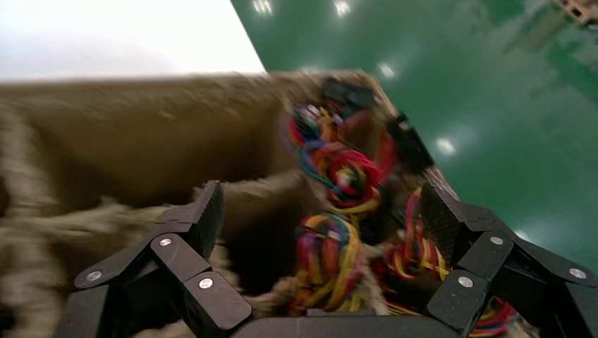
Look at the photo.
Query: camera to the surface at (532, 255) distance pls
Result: 95mm.
